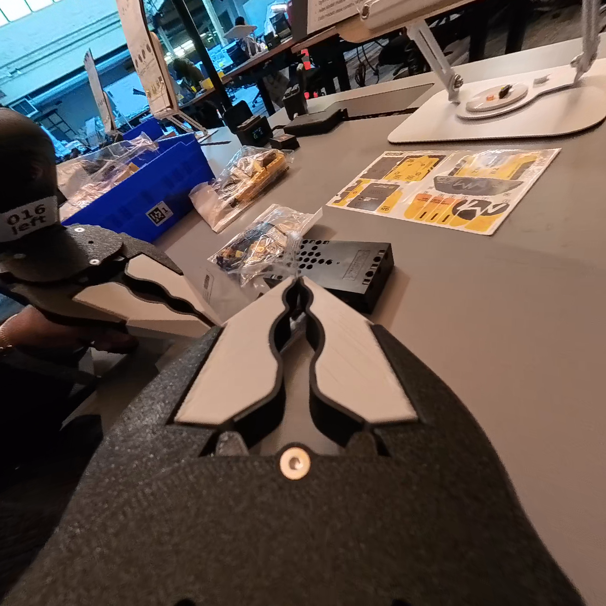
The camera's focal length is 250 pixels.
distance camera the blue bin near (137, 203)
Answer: Depth: 44.6 centimetres.
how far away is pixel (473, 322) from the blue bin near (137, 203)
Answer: roughly 52.3 centimetres
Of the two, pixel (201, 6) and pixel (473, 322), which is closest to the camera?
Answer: Pixel (473, 322) is closest.
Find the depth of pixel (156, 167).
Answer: Around 44.2 centimetres.
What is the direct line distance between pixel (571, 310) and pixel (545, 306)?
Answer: I get 1.1 centimetres.
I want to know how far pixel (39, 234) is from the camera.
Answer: The camera is 19.3 centimetres from pixel (39, 234).
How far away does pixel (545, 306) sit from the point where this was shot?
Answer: About 15.5 centimetres from the camera.
